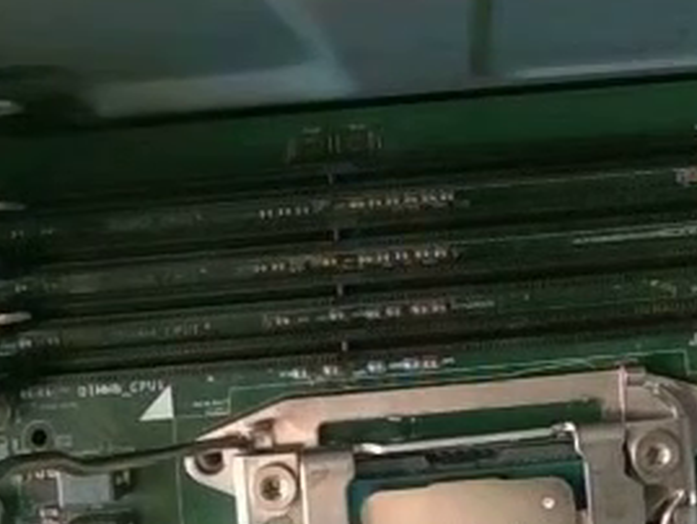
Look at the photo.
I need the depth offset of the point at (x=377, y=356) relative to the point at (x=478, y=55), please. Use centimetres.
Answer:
3.2cm
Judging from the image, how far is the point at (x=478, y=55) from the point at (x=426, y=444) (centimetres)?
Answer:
7.3cm
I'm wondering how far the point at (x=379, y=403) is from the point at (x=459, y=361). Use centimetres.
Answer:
1.7cm
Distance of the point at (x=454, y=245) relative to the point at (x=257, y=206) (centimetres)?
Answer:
3.8cm
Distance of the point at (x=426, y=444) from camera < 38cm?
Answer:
yes
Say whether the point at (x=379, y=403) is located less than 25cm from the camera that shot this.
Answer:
yes
